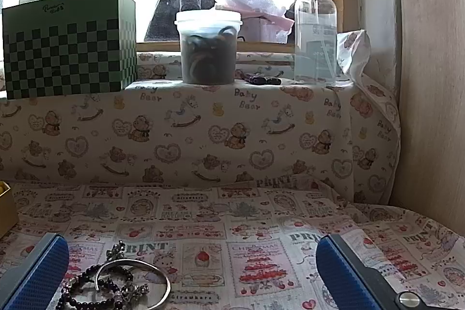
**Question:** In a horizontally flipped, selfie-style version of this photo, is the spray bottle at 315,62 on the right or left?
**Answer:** left

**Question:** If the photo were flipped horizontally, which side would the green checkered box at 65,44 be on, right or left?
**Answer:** right

